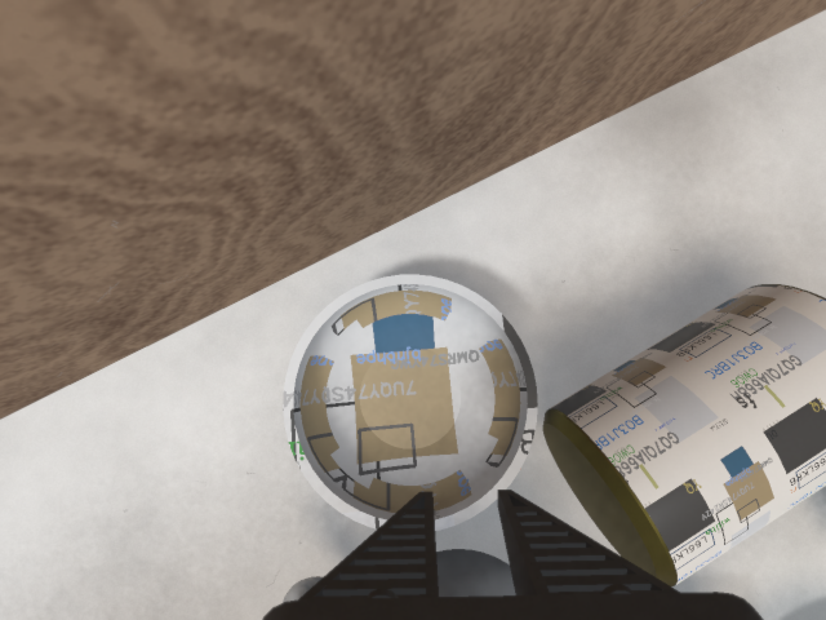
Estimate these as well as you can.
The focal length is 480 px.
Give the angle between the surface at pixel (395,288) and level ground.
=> 79°.
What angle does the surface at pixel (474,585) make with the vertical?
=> 2°.
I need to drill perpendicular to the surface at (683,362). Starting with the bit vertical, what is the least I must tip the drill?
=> 56°.
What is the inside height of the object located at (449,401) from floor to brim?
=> 3.3 centimeters.
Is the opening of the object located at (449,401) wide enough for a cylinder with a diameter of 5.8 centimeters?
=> Yes.
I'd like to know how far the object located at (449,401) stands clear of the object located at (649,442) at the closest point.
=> 0.4 centimeters.
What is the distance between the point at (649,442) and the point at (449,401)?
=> 9.2 centimeters.
